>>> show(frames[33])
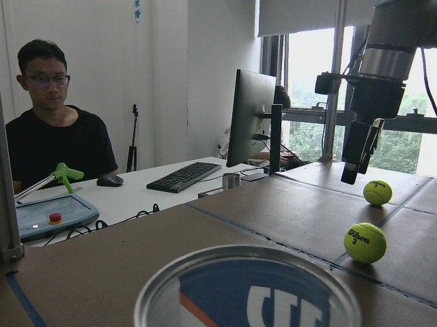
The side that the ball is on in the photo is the right.
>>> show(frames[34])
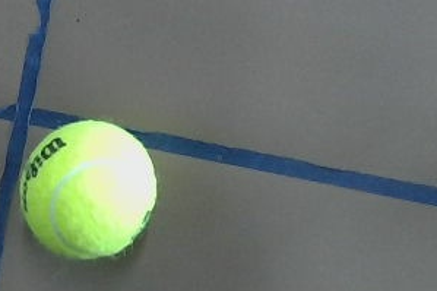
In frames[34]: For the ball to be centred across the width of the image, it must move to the right.
